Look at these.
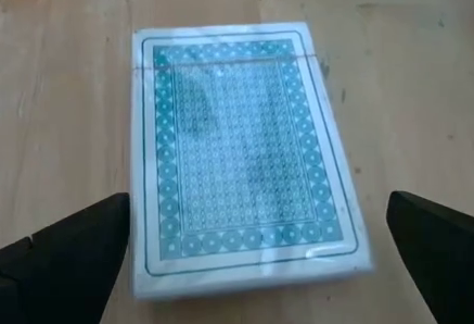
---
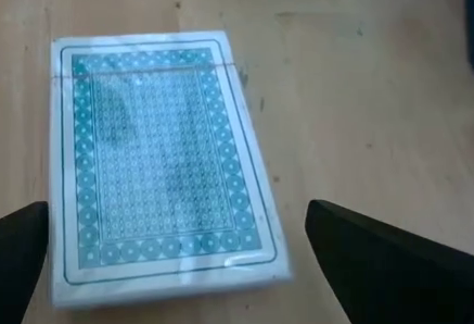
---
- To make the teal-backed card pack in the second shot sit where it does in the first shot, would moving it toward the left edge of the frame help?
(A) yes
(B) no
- B
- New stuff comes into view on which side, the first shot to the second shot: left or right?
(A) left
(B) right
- B
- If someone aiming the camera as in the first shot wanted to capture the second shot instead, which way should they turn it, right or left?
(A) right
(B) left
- A
